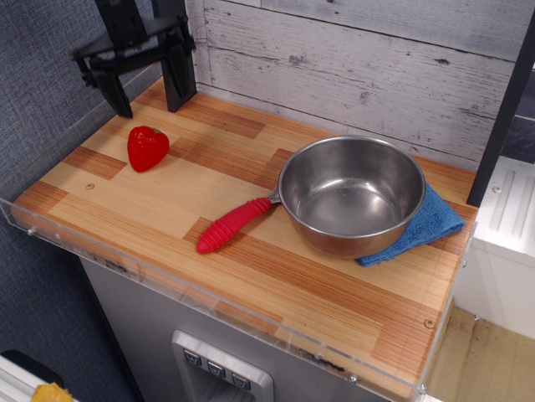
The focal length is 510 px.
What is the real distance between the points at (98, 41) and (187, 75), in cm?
7.9
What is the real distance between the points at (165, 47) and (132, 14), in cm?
4.3
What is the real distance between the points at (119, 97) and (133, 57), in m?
0.04
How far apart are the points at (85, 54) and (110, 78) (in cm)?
2.6
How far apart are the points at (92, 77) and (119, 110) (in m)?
0.04
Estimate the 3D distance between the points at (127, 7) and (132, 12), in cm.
0.5
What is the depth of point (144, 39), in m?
0.42
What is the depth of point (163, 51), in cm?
43.8
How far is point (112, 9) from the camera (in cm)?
39.7
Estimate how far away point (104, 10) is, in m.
0.40
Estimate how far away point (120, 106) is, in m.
0.45
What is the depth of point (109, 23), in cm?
40.2
